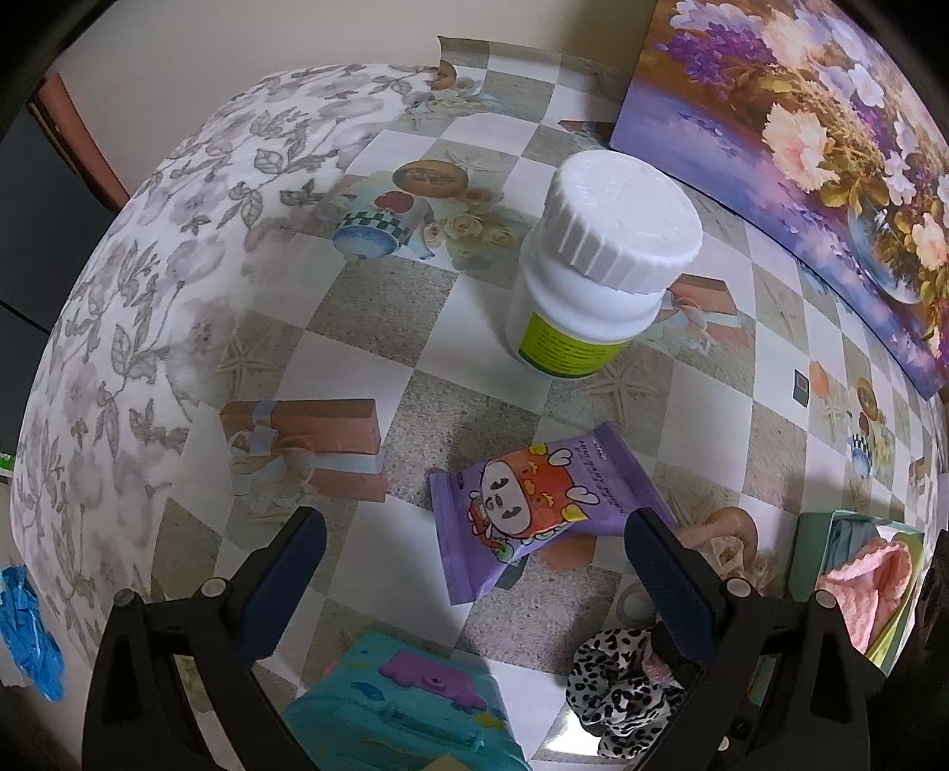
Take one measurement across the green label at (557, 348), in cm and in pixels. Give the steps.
Real span ≈ 3.6 cm
Opposite edges: (523, 337), (605, 364)
Apparent span = √((605 - 523)² + (364 - 337)²) = 86 px
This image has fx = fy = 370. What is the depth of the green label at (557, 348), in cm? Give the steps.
Distance from the camera = focal length × real span / apparent span = 370 × 3.6 / 86 = 15.5 cm
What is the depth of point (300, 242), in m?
0.20
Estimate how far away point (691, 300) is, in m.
0.20
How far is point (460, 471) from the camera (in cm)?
16.1
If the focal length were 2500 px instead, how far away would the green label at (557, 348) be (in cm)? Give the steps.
Distance from the camera = focal length × real span / apparent span = 2500 × 3.6 / 86 = 104.7 cm
